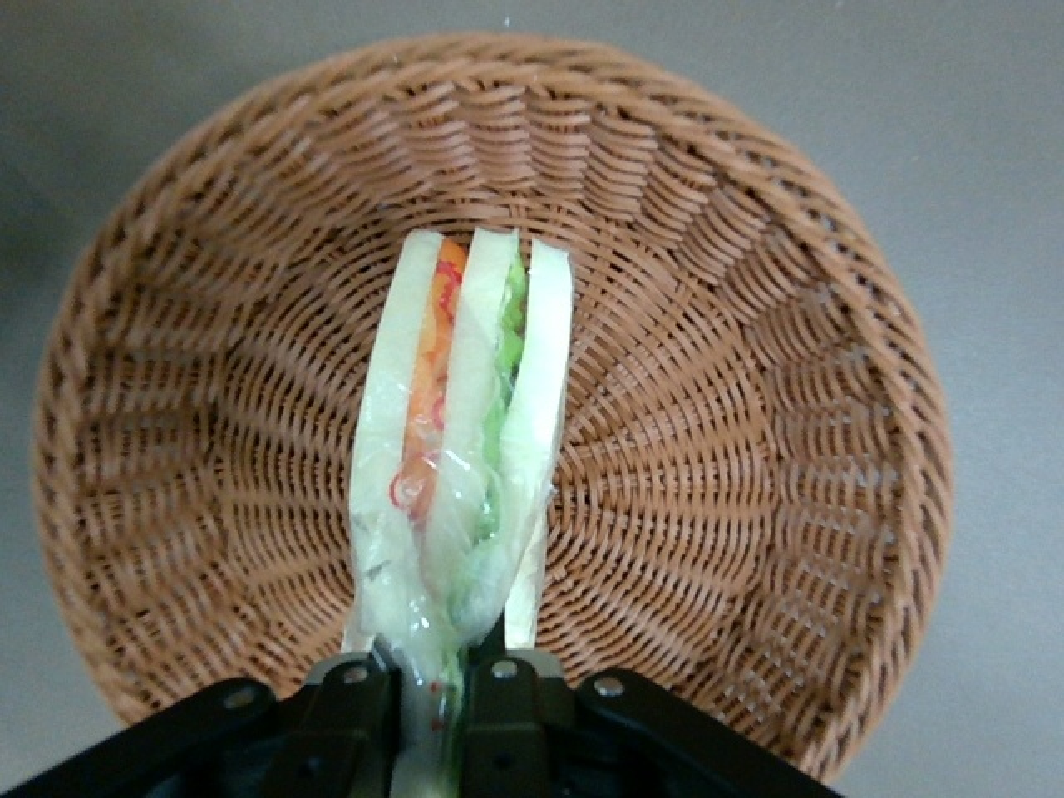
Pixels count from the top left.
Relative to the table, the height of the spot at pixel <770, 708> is 0.038 metres.
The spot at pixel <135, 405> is 0.038 metres above the table.
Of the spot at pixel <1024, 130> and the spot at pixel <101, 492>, the spot at pixel <101, 492> is higher.
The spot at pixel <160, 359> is 0.034 metres above the table.
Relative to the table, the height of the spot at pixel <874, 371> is 0.054 metres.
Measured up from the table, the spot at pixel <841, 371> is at 0.044 metres.
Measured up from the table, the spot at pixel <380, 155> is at 0.030 metres.
